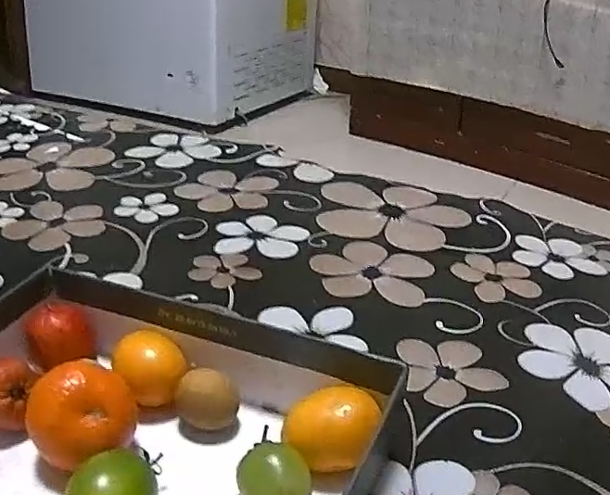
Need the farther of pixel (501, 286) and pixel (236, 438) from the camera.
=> pixel (501, 286)
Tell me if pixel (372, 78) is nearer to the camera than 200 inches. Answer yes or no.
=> yes
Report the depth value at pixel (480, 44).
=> around 64.6 inches
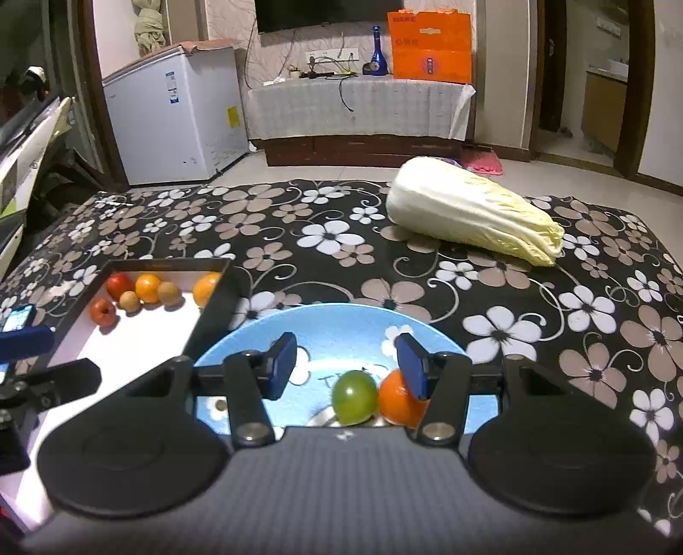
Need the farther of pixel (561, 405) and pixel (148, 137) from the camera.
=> pixel (148, 137)
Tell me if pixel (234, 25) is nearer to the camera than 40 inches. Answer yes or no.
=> no
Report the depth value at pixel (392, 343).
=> around 8.8 inches
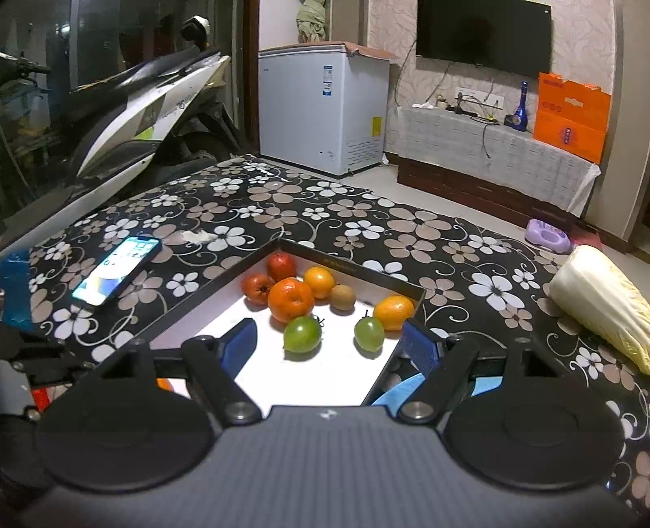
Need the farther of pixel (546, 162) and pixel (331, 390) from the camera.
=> pixel (546, 162)
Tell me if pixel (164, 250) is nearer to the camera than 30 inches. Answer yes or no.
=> yes
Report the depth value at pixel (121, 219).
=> around 18.1 inches
